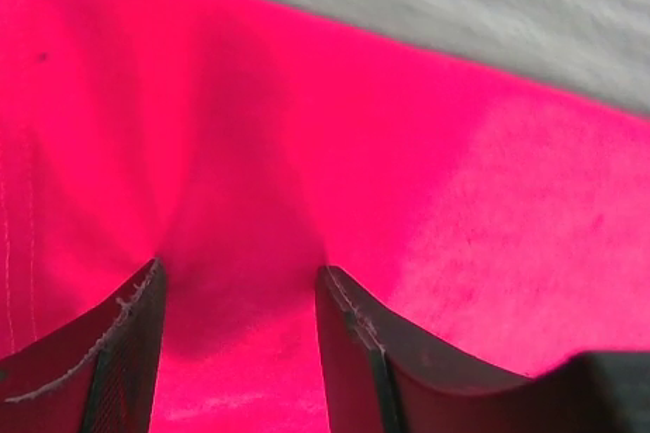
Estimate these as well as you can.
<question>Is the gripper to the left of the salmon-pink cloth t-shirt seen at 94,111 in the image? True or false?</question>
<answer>false</answer>
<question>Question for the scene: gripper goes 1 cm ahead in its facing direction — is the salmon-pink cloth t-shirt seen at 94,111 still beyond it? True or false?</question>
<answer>true</answer>
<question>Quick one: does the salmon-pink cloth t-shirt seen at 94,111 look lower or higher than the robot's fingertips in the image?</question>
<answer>higher</answer>
